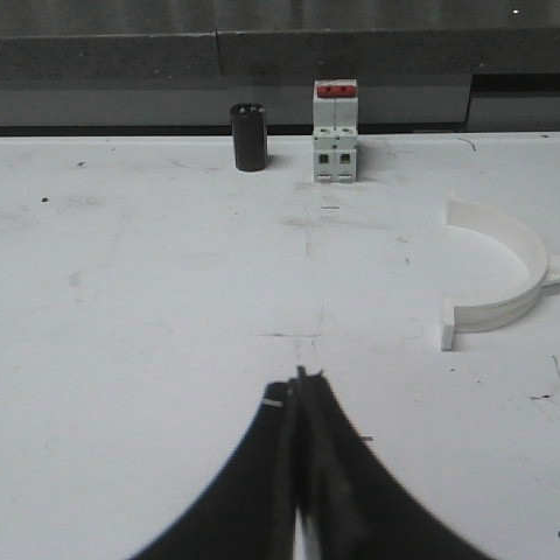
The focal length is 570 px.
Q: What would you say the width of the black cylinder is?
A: About 2.8cm.
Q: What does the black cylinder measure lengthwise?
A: About 5.7cm.
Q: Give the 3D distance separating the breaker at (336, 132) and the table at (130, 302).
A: About 21.0cm.
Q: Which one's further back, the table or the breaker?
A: The breaker.
